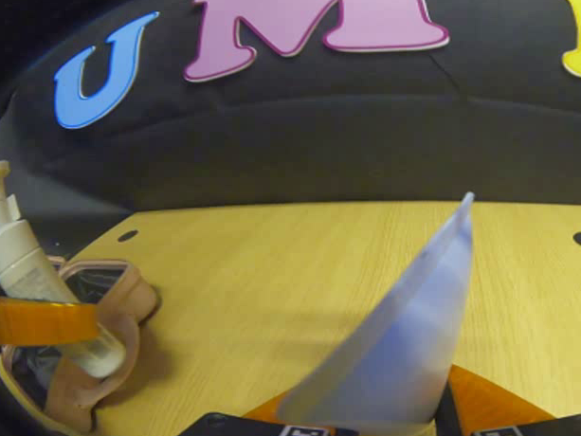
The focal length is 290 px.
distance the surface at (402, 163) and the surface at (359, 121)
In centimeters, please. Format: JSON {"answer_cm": 10.1}
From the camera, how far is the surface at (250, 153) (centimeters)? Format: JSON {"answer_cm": 48.4}
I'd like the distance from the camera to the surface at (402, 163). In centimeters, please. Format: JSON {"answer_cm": 41.0}
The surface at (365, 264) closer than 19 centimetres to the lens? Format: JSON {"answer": false}
